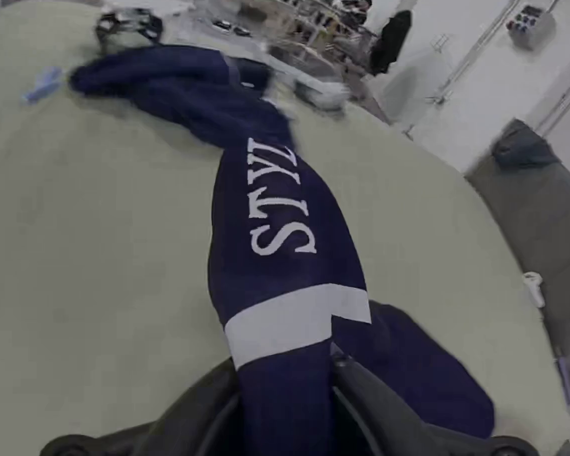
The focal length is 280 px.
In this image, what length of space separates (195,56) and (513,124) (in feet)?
4.206

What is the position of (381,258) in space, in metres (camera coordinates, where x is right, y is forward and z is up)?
(0.139, 0.392, -0.044)

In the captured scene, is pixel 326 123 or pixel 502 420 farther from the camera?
pixel 326 123

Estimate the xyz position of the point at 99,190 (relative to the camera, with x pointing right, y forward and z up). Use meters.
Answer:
(-0.188, 0.249, 0.038)

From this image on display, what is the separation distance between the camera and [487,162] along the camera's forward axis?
103.9 centimetres

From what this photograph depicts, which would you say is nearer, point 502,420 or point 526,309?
point 502,420

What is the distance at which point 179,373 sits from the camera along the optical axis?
0.187 m

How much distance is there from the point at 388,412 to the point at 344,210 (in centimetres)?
37.3

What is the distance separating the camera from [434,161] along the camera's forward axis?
0.968 meters

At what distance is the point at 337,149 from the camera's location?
56.5 cm

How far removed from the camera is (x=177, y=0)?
1136mm

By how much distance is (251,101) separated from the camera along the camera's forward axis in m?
0.423

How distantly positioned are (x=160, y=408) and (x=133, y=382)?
0.087 feet

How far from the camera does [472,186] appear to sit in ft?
3.585

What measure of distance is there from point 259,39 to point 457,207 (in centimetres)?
321.2

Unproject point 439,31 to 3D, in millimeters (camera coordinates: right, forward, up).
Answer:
(1716, 2390, 2210)

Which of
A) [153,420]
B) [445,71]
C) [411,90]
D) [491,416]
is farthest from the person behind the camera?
[411,90]

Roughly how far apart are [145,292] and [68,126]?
0.243m

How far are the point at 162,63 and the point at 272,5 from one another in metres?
4.257

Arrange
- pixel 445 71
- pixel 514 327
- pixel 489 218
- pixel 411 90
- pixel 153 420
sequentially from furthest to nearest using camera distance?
pixel 411 90
pixel 445 71
pixel 489 218
pixel 514 327
pixel 153 420

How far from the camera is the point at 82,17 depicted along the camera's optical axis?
20.04 inches

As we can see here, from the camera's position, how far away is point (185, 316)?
0.219 m

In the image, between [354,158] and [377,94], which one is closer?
[354,158]
